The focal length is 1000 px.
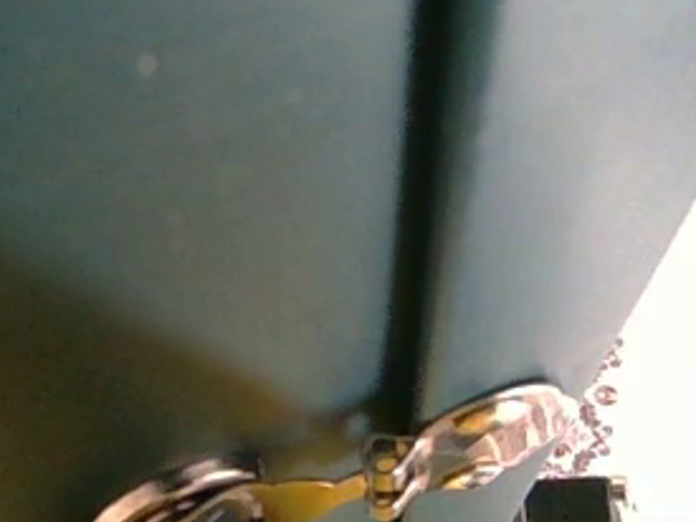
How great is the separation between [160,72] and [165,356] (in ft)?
0.080

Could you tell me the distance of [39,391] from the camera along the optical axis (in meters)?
0.064

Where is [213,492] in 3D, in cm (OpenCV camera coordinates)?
(-1.1, 1.8, 7.7)

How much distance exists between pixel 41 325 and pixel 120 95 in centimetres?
1.8

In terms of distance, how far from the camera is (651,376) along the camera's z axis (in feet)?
2.265

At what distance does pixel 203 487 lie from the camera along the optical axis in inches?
3.03

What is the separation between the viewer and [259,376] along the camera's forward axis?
7.1cm

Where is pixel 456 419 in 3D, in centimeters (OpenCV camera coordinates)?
(0.9, 1.3, 8.4)

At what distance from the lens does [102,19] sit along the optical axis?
0.044 metres

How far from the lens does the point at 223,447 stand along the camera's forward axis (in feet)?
0.249

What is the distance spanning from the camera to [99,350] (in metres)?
0.063

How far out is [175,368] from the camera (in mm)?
67

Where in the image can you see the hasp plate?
(469, 442)
